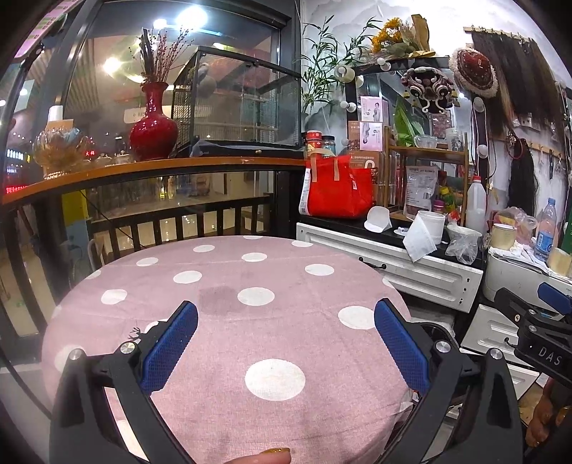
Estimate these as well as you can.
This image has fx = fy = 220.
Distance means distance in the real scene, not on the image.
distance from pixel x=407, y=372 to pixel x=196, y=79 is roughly 38.1 inches
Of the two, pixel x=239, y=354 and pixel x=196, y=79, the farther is pixel x=196, y=79.
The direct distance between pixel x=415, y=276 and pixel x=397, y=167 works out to 23.3 inches.
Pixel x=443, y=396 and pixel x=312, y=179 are 36.9 inches apart.
